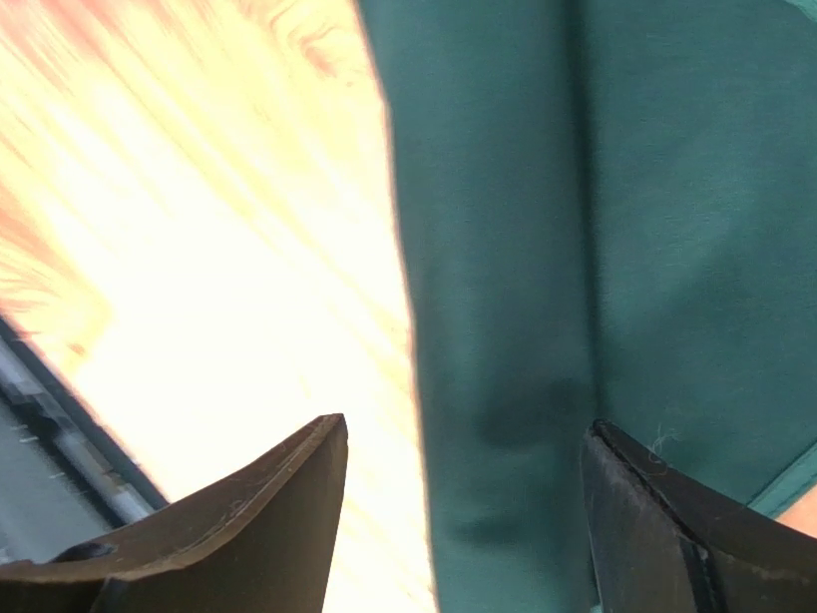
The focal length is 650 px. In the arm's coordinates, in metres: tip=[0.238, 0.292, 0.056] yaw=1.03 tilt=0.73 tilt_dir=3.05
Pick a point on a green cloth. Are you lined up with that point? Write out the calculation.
Green cloth: pixel (738, 193)
Going straight down, the gripper lands at: (492, 403)
Gap right in the picture ≈ 0.056 m
Gap up in the picture ≈ 0.052 m
Picture right, in the arm's axes = (cos(yaw), sin(yaw)) = (cos(1.03), sin(1.03)) = (0.515, 0.857)
Picture up, in the arm's axes = (-sin(yaw), cos(yaw)) = (-0.857, 0.515)
Move = gap right × picture right + gap up × picture up = 0.056 × (0.515, 0.857) + 0.052 × (-0.857, 0.515) = (-0.016, 0.075) m
Target = tip + move = (0.238, 0.292) + (-0.016, 0.075) = (0.222, 0.367) m
Distance to move = √((-0.016)² + 0.075²) = 0.077 m
Lined up (within 0.02 m)? 0.077 ≥ 0.02, so no
